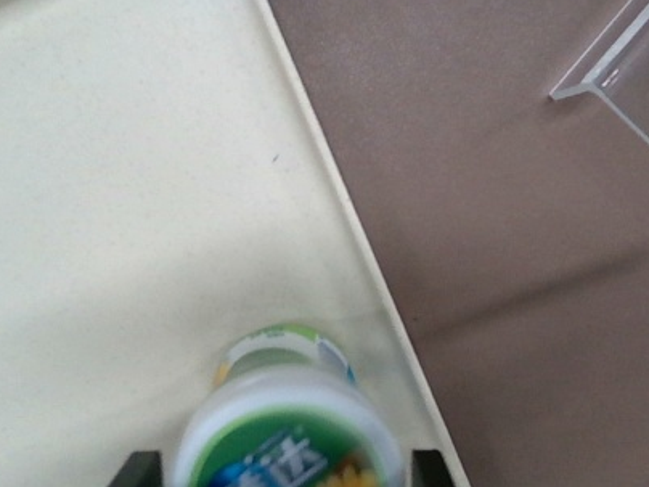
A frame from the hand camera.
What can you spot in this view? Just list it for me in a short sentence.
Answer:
I can see a round container with a printed top, two dark gripper tips, a cream surface, a brownish surface and part of a clear plastic piece.
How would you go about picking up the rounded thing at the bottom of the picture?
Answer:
Centre it between the two gripper tips and close them gently on its sides, so it doesn't slip or get squashed.
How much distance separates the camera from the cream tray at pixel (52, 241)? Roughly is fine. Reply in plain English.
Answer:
The camera is separated from the cream tray at pixel (52, 241) by 22 cm.
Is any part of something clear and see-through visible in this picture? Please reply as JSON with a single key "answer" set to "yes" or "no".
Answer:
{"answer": "yes"}
